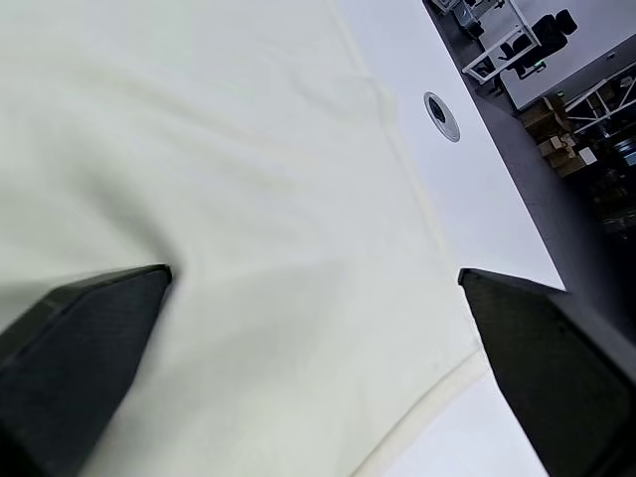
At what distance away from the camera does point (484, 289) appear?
0.281ft

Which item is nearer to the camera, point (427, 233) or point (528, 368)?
point (528, 368)

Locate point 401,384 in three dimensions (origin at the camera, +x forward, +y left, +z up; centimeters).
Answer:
(14.9, -4.2, -6.4)

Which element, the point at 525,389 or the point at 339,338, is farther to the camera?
the point at 339,338

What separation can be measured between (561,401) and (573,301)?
0.064ft

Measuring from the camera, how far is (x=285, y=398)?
10.9 cm

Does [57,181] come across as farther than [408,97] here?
No

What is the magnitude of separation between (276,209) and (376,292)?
6.9cm

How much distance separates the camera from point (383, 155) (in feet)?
0.735

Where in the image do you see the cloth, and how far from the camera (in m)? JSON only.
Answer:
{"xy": [249, 169], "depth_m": 0.136}

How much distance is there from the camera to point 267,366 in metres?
0.109

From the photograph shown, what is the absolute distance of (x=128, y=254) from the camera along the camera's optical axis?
95 mm

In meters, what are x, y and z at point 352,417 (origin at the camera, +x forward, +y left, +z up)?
(0.124, -0.015, -0.067)

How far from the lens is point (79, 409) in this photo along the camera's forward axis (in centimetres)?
6.3

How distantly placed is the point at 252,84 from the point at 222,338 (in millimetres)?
134

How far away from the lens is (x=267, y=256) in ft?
0.408

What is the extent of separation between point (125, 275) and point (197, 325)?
30 mm

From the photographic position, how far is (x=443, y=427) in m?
0.155
